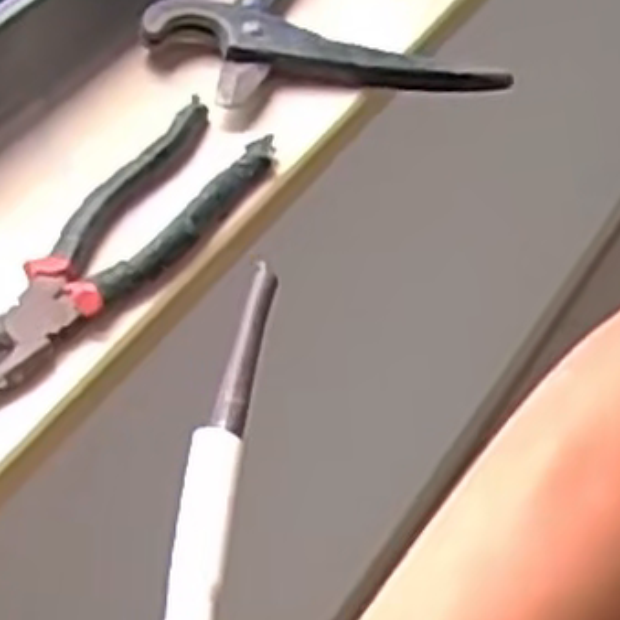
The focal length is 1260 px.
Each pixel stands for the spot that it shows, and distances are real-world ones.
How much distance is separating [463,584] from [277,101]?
342mm

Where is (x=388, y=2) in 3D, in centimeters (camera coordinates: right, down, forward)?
(4.7, -18.4, 74.6)

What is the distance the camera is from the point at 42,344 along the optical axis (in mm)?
533

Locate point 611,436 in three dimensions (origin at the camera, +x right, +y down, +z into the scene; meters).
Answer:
(0.090, 0.037, 0.377)

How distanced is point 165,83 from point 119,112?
0.097 ft

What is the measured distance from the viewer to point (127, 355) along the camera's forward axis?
564 mm

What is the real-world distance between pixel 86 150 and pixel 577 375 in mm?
315

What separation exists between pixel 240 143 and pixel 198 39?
2.40 inches

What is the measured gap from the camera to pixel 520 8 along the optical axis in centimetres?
87.2

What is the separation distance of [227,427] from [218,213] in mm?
157

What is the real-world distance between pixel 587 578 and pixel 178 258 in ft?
0.89

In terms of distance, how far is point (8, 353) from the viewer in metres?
0.53

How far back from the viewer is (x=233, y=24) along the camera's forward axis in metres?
0.64

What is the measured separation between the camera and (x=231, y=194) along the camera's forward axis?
596mm

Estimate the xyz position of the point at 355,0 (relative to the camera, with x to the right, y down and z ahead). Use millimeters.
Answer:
(27, -184, 741)

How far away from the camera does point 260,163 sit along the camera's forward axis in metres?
0.60

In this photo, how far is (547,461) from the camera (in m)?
0.38

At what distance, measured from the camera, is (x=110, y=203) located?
590 millimetres
